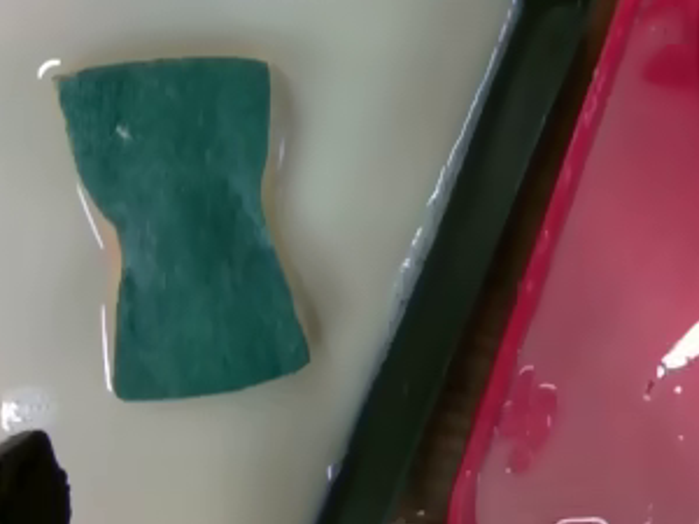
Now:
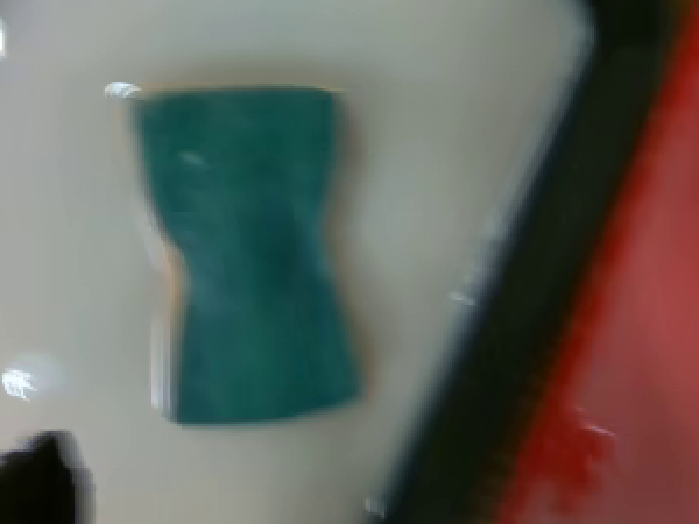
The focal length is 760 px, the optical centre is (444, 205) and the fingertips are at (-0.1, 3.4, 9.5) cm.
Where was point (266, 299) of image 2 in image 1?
[208, 271]
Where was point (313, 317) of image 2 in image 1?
[257, 287]
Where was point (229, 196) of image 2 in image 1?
[163, 168]
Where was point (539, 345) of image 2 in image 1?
[486, 308]
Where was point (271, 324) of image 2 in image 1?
[215, 296]
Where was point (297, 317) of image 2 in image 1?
[241, 288]
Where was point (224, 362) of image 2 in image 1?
[171, 335]
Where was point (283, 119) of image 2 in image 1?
[217, 90]
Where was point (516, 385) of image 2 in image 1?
[464, 345]
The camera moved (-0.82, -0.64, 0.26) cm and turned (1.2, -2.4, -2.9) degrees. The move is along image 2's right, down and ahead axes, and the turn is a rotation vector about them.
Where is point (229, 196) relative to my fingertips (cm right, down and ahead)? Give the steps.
Same point in image 1: (163, 168)
Lens distortion: small
With the camera's turn undone = (163, 168) rotated by (-1.2, 2.4, 2.9) degrees = (201, 171)
Parallax in x = 201 − 229 = -28 px
Pixels from centre = 201 − 444 = -243 px
Depth = (focal length × move right − pixels from centre × move ahead) ÷ parallax = (760 × (-0.82) − (-243) × 0.26) ÷ (-28) = (-623.2 − (-63.18)) ÷ (-28) = -560.02 ÷ (-28) = 20.0 cm
Right of the camera = (x − centre x) × depth ÷ focal length = (229 − 444) × 20.0 ÷ 760 = -5.7 cm
Down from the camera = (y − centre y) × depth ÷ focal length = (196 − 205) × 20.0 ÷ 760 = -0.2 cm
Offset = (right, down, depth) − fingertips = (-5.7, -0.2, 20.0) − (-0.1, 3.4, 9.5) = (-5.6, -3.6, 10.5) cm
Between the fingers? no
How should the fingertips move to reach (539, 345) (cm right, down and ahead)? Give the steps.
Same point in image 1: (486, 308)
Lens distortion: small
With the camera's turn undone = (486, 308) rotated by (-1.2, 2.4, 2.9) degrees = (512, 327)
Parallax in x = 512 − 539 = -27 px
Pixels from centre = 512 − 444 = 68 px
Depth = (focal length × move right − pixels from centre × move ahead) ÷ parallax = (760 × (-0.82) − 68 × 0.26) ÷ (-27) = (-623.2 − 17.68) ÷ (-27) = -640.88 ÷ (-27) = 23.7 cm
Right of the camera = (x − centre x) × depth ÷ focal length = (539 − 444) × 23.7 ÷ 760 = 3.0 cm
Down from the camera = (y − centre y) × depth ÷ focal length = (345 − 205) × 23.7 ÷ 760 = 4.4 cm
Offset = (right, down, depth) − fingertips = (3.0, 4.4, 23.7) − (-0.1, 3.4, 9.5) = (3.1, 1.0, 14.2) cm
Between the fingers? no
